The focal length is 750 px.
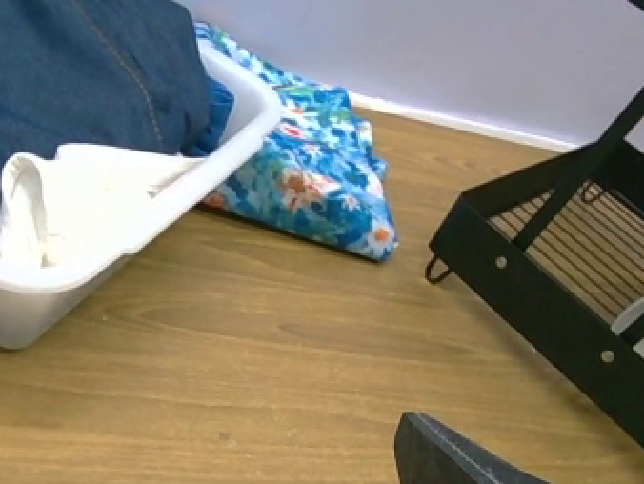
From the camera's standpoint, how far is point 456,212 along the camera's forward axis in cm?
57.3

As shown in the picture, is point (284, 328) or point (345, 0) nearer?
point (284, 328)

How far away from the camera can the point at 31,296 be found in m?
0.350

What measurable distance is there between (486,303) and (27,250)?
0.382 m

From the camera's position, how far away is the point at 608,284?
27.49 inches

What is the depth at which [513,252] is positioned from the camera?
1.796 feet

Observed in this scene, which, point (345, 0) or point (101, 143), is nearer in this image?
point (101, 143)

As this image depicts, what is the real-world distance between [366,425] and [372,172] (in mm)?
234

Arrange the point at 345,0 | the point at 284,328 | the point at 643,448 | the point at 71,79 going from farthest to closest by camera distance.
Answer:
the point at 345,0 > the point at 643,448 > the point at 284,328 > the point at 71,79

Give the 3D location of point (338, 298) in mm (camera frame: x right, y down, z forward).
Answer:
(11, 41, 548)

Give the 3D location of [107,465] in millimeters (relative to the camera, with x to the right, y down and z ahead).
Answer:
(-114, 119, 377)

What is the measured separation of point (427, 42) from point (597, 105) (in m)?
0.220

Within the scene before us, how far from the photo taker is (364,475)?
440 millimetres

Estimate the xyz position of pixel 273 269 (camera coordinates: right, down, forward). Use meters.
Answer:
(-0.036, 0.020, 0.544)

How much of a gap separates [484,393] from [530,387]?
0.044 meters

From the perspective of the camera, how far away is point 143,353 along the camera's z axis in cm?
44.2

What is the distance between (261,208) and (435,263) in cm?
15.5

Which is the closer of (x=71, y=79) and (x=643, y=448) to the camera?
(x=71, y=79)

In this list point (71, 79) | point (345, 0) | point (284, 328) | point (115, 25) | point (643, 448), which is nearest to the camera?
point (71, 79)

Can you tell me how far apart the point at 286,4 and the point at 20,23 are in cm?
32.1

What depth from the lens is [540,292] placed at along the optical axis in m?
0.541

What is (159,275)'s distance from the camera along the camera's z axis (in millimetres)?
495

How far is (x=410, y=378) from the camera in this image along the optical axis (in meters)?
0.517
